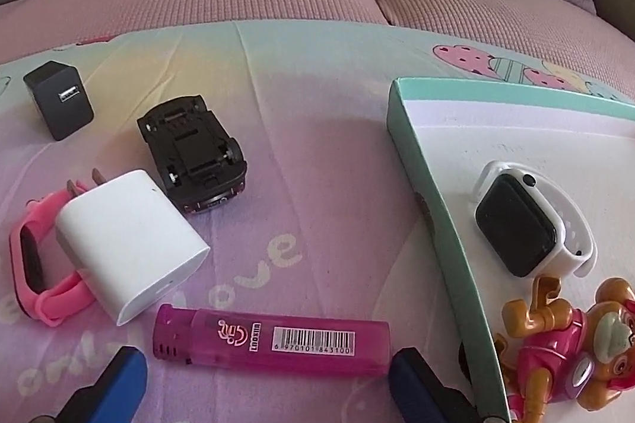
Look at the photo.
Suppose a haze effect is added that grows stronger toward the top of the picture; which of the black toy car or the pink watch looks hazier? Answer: the black toy car
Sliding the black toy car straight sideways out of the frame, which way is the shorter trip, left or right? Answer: left
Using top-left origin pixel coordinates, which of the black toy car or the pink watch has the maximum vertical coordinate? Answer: the pink watch
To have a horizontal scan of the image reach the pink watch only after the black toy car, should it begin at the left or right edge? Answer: right
